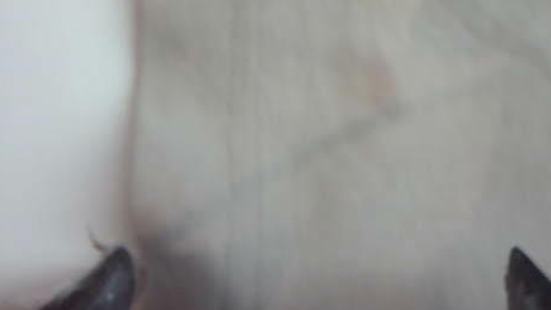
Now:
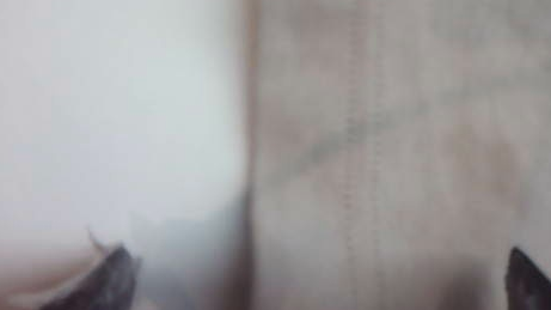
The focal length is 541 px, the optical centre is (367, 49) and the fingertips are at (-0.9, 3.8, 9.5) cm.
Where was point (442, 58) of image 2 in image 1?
out of view
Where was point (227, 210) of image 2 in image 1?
[111, 117]
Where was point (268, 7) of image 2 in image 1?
out of view
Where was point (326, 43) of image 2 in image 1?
out of view
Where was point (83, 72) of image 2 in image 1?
out of view
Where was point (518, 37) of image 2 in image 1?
out of view
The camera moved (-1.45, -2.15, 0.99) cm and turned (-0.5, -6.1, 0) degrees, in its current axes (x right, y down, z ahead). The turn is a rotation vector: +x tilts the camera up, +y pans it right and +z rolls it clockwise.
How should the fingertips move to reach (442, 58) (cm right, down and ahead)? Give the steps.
Match in image 1: out of view, so can't triangulate
Depth: about 12.9 cm
Right of the camera = (x - centre x) * depth / focal length = (442 - 367) * 12.9 / 541 = 1.8 cm
Down from the camera = (y - centre y) * depth / focal length = (58 - 49) * 12.9 / 541 = 0.2 cm
From the fingertips = (right, down, depth) - fingertips = (1.8, 0.2, 12.9) - (-0.9, 3.8, 9.5) = (2.7, -3.6, 3.4) cm
Would the fingertips close on that exact spot? no
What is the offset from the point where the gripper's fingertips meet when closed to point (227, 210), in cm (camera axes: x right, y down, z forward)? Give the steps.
Match in image 1: (111, 117)
Lens distortion: small
Without the rotation = (111, 117) rotated by (0.5, 6.1, 0) degrees = (179, 109)
Disparity in y = 109 - 210 = -101 px
Pixels from centre = 109 - 49 = 60 px
Depth = (focal length * move down - pixels from centre * move ahead) / disparity = (541 * (-2.15) - 60 * 0.99) / (-101) = (-1163.15 - 59.4) / (-101) = -1222.55 / (-101) = 12.1 cm
Right of the camera = (x - centre x) * depth / focal length = (227 - 367) * 12.1 / 541 = -3.1 cm
Down from the camera = (y - centre y) * depth / focal length = (210 - 49) * 12.1 / 541 = 3.6 cm
From the fingertips = (right, down, depth) - fingertips = (-3.1, 3.6, 12.1) - (-0.9, 3.8, 9.5) = (-2.2, -0.2, 2.6) cm
Would the fingertips close on that exact spot? no
